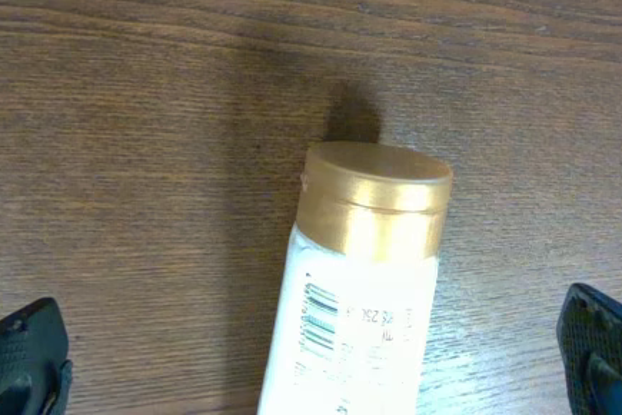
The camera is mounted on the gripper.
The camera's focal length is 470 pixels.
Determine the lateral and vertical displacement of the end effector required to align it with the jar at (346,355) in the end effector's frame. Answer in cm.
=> right by 1.5, then down by 4.8
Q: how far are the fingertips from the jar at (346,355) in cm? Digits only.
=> 6.0
